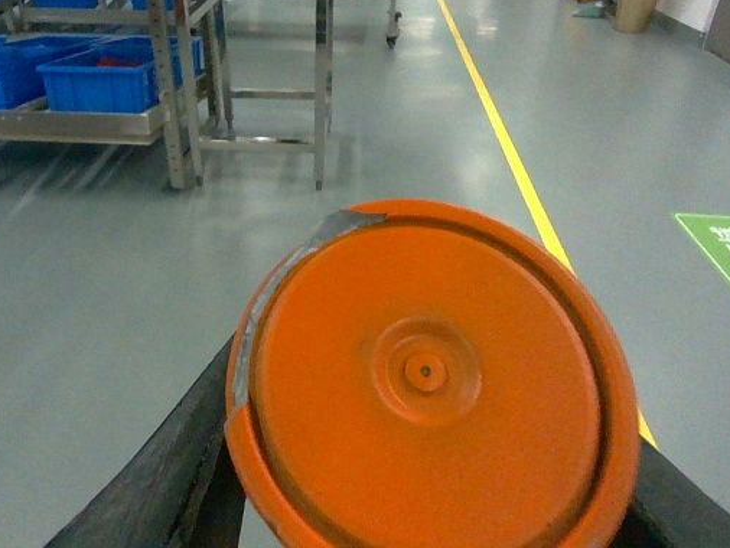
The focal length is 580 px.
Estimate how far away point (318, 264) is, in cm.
7.0
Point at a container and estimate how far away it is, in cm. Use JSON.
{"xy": [421, 356], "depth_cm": 6.7}
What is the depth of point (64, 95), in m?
1.947
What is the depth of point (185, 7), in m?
1.917
